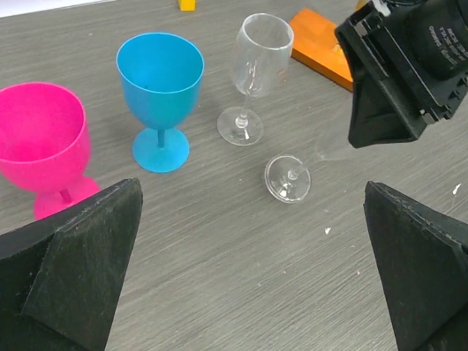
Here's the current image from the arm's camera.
Input: From the fingertips, how far forward (along the gripper axis) is the pink cup at pixel (31, 134)?
Output: 16.1 cm
Input: Going 18 cm along the direction the fingers point: short of the blue goblet at pixel (158, 59) still? (Y/N)
Output: Y
Input: Which way to the blue goblet at pixel (158, 59) from the tool tip, left or right?
Output: left
Input: L/R offset to the pink cup at pixel (31, 134) from the tips?
Output: left by 21.8 cm
